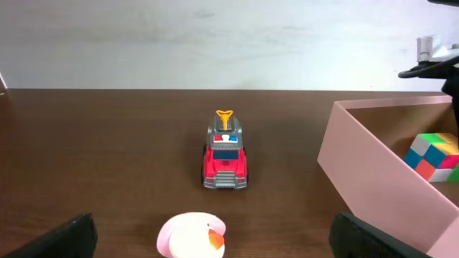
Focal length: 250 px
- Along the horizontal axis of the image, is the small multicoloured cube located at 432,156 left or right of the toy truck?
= right
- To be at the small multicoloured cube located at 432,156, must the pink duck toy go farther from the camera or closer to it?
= farther
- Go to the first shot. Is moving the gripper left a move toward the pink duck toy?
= yes
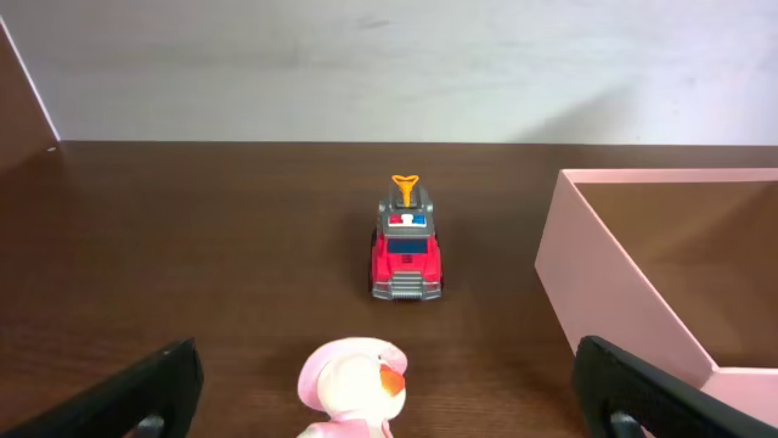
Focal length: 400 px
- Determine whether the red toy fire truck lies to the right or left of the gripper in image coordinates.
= right
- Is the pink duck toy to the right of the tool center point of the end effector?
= no
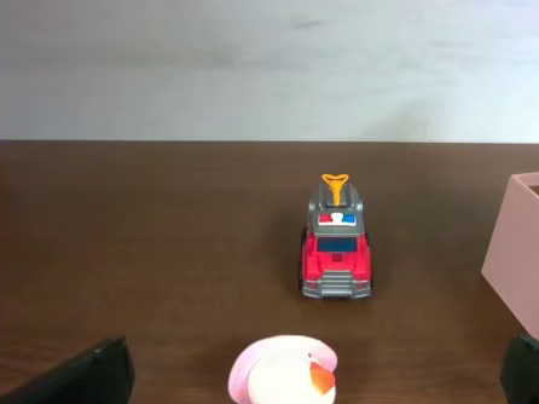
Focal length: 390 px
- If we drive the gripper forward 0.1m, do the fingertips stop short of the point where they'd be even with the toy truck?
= yes
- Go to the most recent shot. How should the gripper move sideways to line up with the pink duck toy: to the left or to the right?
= left
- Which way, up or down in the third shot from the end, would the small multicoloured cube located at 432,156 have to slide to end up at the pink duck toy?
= down
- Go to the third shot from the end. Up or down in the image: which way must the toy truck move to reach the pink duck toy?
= down
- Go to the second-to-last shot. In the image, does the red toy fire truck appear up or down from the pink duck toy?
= up
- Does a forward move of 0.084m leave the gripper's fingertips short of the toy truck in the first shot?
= yes
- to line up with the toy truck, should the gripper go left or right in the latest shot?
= right
